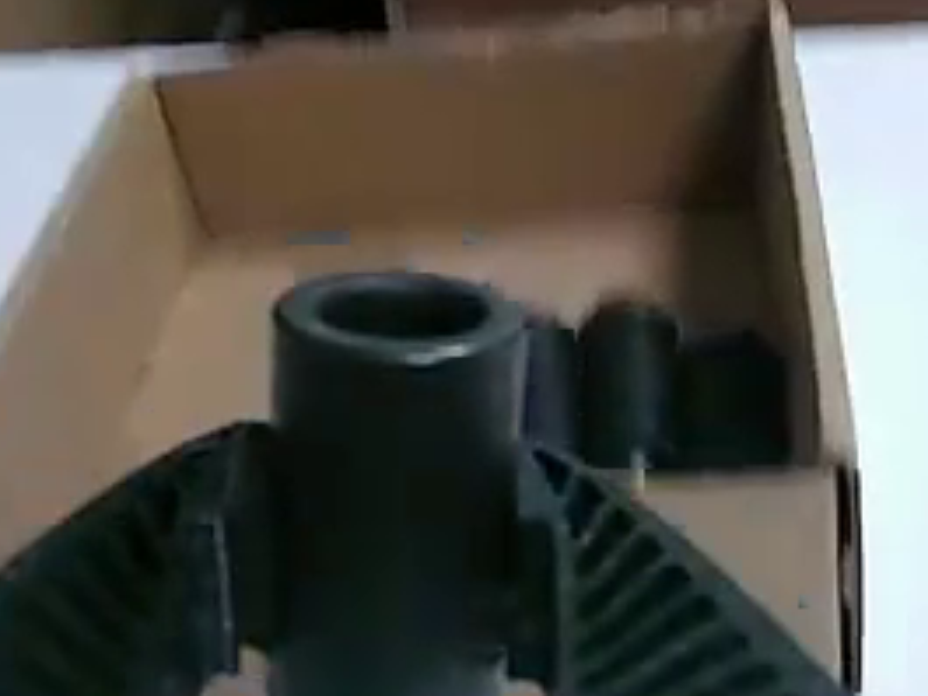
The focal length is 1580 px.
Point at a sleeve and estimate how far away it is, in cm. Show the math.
Position in the image: (386, 529)
Endpoints: (290, 530), (521, 532)
Apparent size = √((521 − 290)² + (532 − 530)²) = 231 px
Real size ≈ 1.9 cm
Distance = focal length × real size ÷ apparent size = 1580 × 1.9 ÷ 231 = 13.0 cm
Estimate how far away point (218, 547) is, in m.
0.120
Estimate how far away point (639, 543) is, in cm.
11.9
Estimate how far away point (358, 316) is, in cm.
13.7
